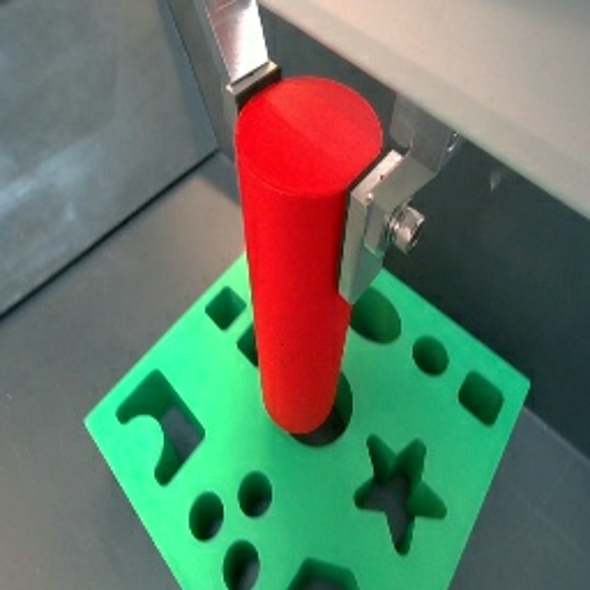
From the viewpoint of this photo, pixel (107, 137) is 417 millimeters away.
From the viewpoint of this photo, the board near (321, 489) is 228 millimeters away.
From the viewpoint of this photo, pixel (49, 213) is 385 millimeters away.
